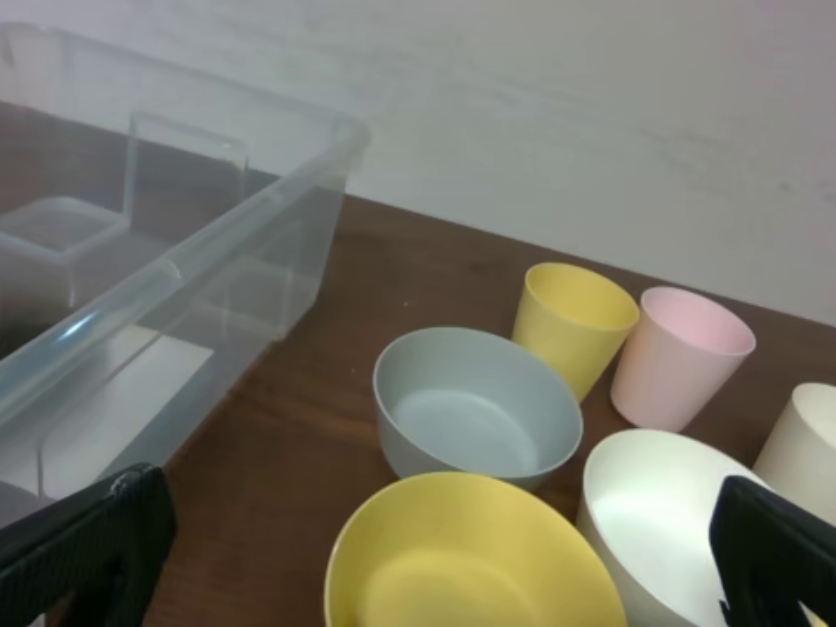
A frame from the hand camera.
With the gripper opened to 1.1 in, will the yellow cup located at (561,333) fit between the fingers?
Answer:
No
